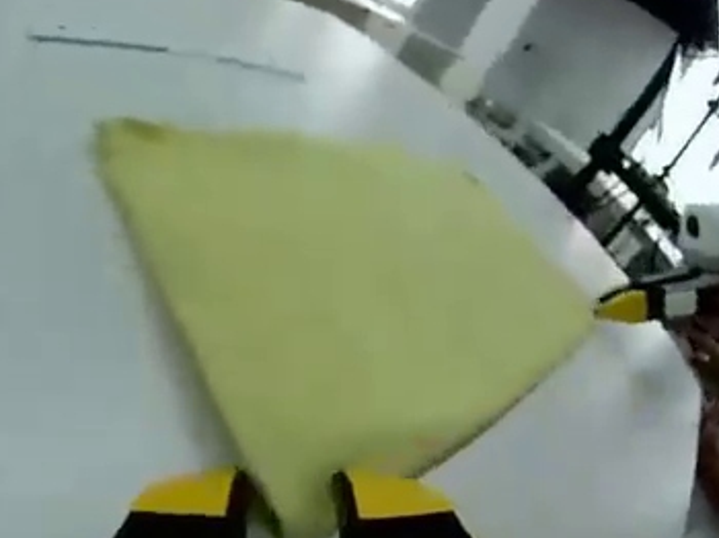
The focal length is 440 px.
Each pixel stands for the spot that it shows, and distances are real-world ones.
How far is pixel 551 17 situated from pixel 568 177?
301.8cm

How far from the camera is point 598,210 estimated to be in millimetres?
1896

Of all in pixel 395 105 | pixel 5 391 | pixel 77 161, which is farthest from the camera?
pixel 395 105

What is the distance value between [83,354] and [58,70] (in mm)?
235

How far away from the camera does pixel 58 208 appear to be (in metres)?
0.15

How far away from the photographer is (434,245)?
284 mm

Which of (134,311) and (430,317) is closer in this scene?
(134,311)

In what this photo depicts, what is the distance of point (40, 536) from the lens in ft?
0.24

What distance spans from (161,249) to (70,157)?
0.260ft

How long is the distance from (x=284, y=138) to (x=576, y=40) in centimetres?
467.9

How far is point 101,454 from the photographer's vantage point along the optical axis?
3.99 inches

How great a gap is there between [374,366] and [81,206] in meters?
0.14

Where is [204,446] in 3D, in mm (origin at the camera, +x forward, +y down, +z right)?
(122, 56, -47)

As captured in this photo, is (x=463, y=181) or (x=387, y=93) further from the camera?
(x=387, y=93)

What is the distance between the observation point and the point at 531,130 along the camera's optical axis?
7.039ft

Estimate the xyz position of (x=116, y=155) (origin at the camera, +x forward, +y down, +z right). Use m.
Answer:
(0.191, -0.060, -0.121)

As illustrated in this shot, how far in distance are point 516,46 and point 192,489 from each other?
5.00 m

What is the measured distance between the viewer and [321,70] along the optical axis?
19.63 inches

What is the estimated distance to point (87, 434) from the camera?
10.3 centimetres

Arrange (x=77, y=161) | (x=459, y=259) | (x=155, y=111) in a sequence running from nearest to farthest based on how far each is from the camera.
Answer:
1. (x=77, y=161)
2. (x=155, y=111)
3. (x=459, y=259)

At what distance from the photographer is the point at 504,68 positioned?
4194 mm

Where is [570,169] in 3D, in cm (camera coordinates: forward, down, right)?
(192.1, -48.5, 104.1)

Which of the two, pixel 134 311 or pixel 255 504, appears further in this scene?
pixel 134 311
